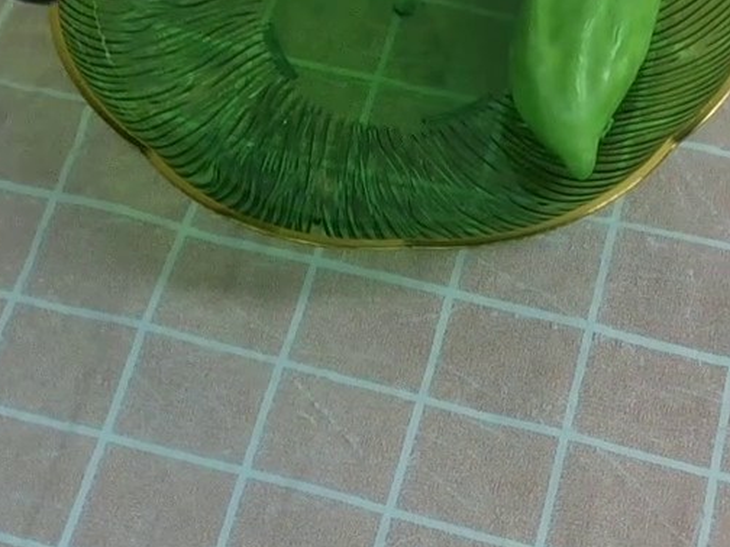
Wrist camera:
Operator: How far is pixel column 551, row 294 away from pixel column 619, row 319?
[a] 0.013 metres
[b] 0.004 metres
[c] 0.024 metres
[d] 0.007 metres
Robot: c
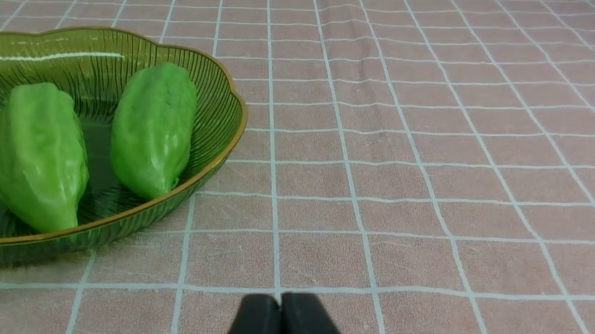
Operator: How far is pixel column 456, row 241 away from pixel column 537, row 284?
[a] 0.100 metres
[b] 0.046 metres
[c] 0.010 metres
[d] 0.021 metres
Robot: b
